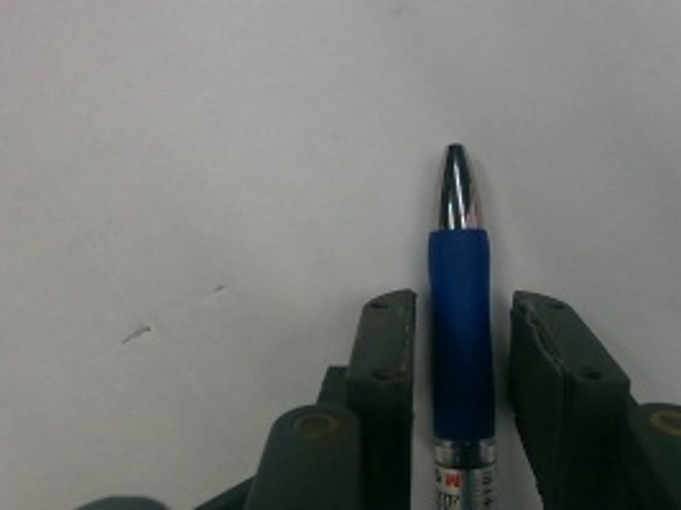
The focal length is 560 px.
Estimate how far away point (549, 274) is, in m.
0.131
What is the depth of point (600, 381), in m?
0.074
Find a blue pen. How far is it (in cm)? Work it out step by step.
Location: (457, 251)
Edge pixels: (435, 379), (491, 378)
Apparent size = sqrt((491 - 435)^2 + (379 - 378)^2) = 56 px
True size ≈ 1.0 cm
Depth = focal length * true size / apparent size = 560 * 1.0 / 56 = 10.0 cm
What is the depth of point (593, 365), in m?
0.078
